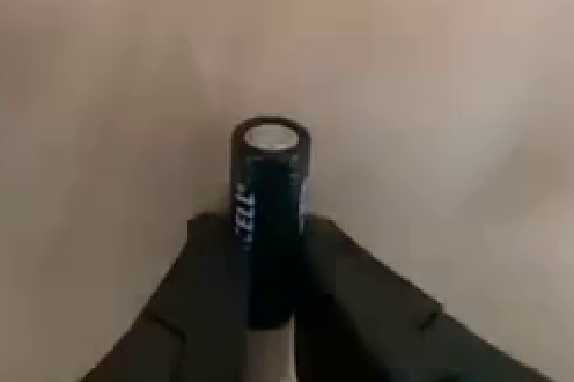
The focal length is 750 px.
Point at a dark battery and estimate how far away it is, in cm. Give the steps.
Location: (271, 140)
Edges: (270, 116), (270, 327)
Apparent size = 327 − 116 = 211 px
Actual size ≈ 2.7 cm
Depth = focal length × actual size ÷ apparent size = 750 × 2.7 ÷ 211 = 9.6 cm
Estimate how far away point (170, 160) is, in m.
0.11
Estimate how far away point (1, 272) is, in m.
0.11
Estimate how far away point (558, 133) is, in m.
0.11
